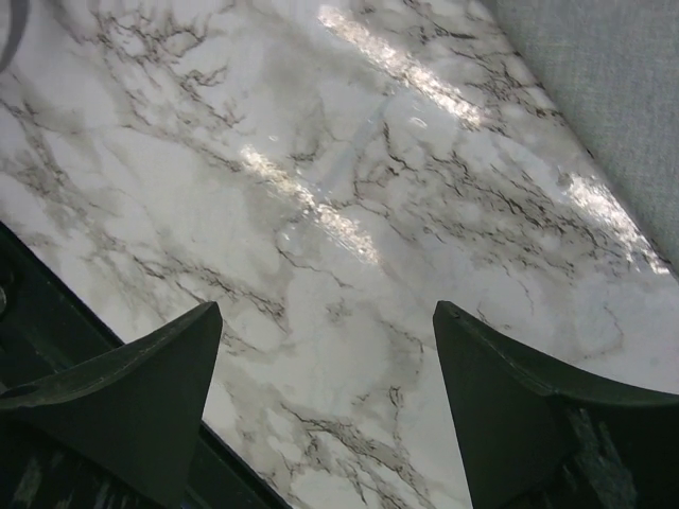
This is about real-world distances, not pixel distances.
The spot at <343, 178> and the spot at <233, 37> are 4.3 in apart.
Out of the spot at <233, 37> and the spot at <44, 390>, closest to the camera is the spot at <44, 390>.
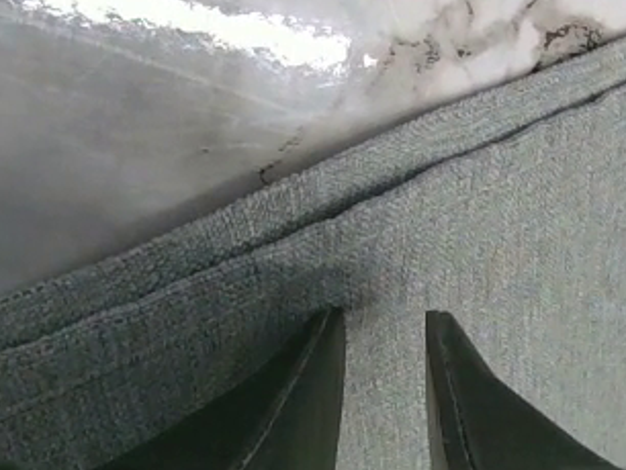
The spot at <326, 115> and the spot at <311, 82> are 0.3 in apart.
Out of the spot at <311, 82> and the spot at <483, 131>, closest to the camera is the spot at <311, 82>.
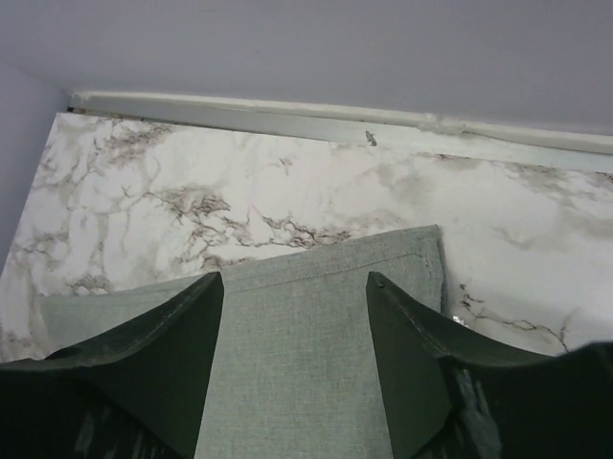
The spot at <509, 227> and the spot at <374, 404> are 5.3 in apart.
Out of the spot at <510, 265> and the spot at <69, 251>, closest to the camera is the spot at <510, 265>.
